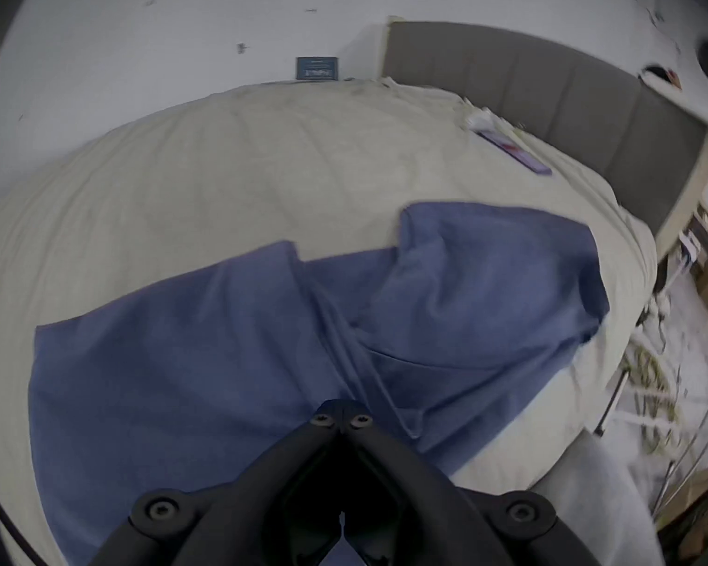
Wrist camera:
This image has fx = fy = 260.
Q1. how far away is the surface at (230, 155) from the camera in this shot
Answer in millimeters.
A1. That's 301 mm.

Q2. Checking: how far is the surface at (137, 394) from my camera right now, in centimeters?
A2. 10.8 cm.

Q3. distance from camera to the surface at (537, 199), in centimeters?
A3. That's 31.9 cm.

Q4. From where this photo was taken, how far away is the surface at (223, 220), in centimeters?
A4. The camera is 21.5 cm from the surface at (223, 220).

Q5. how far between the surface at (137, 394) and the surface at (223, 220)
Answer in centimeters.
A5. Close to 16.1 cm.

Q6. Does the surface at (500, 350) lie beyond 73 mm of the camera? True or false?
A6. True.

